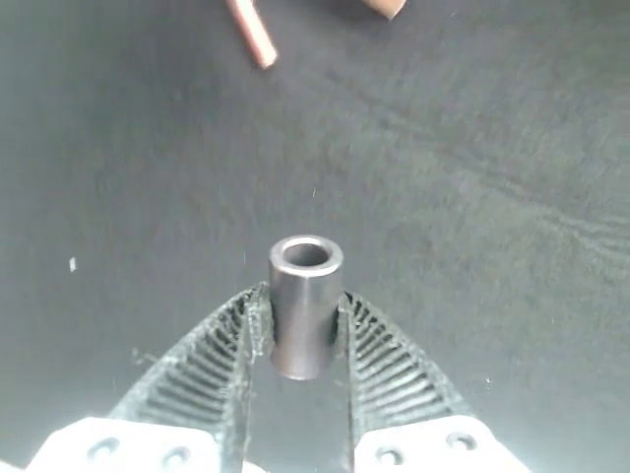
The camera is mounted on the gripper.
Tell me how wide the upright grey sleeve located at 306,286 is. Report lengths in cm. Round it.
2 centimeters
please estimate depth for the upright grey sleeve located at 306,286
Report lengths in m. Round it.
0.11 meters
